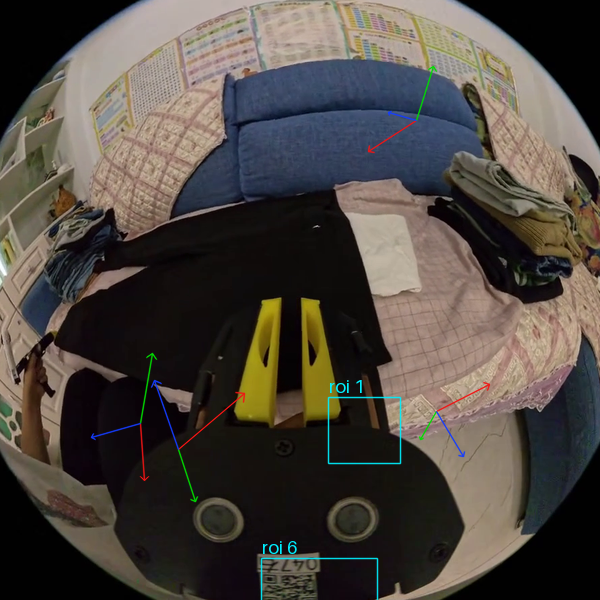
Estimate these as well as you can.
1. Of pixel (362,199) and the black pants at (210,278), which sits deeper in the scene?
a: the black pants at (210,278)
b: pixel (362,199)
b
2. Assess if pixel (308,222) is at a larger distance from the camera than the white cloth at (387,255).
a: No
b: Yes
b
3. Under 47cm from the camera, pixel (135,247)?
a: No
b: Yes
a
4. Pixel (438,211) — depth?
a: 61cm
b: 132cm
a
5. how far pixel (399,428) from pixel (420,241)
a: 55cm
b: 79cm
a
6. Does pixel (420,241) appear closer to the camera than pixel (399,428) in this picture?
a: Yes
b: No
b
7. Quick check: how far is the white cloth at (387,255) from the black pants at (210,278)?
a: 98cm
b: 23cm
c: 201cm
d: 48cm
d
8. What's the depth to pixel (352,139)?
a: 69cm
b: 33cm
a
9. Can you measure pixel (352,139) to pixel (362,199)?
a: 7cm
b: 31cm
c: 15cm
b
